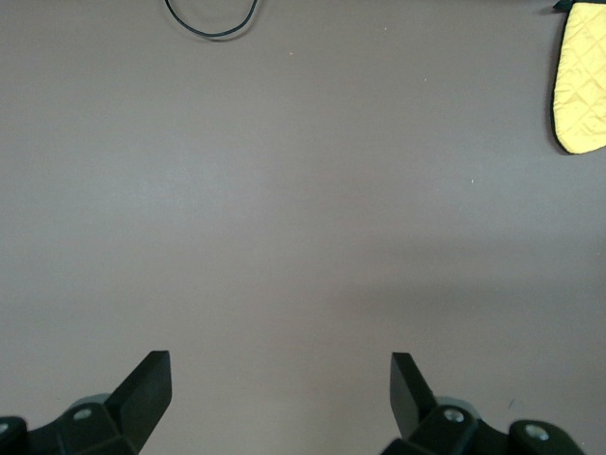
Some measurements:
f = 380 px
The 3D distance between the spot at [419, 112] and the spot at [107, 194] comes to 52.5 cm.
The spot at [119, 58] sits 60.6 cm from the camera.
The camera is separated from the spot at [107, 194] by 61.2 cm.
